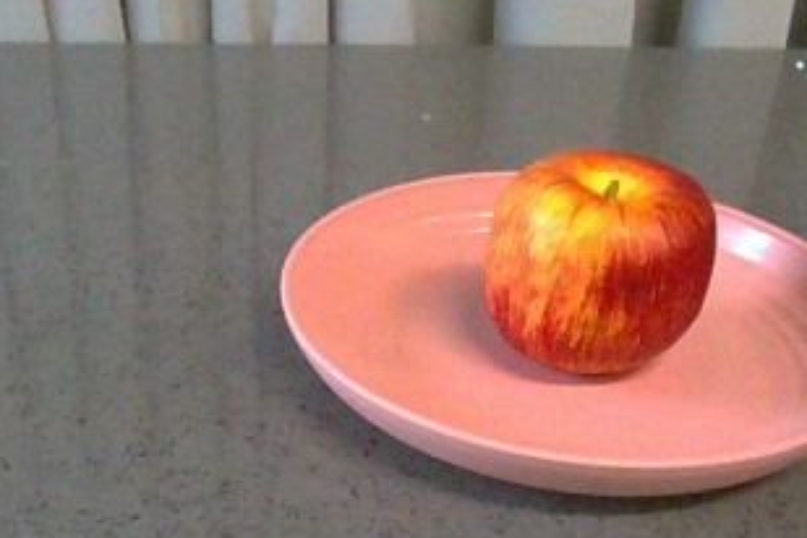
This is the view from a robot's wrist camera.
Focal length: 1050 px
<question>If this photo were printed on thin paper, held up to a light and viewed from the back, on which side would the apple be: left or right?</question>
<answer>left</answer>
<question>To centre the apple, which direction would be productive to pan, left or right?</question>
<answer>right</answer>
